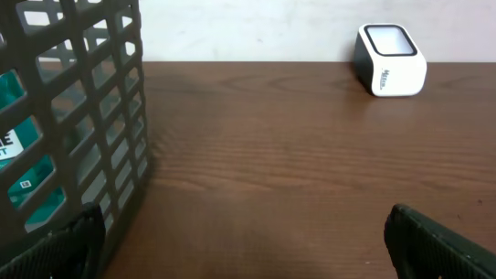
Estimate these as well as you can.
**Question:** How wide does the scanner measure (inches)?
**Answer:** 4.7

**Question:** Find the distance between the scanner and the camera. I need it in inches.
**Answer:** 18.4

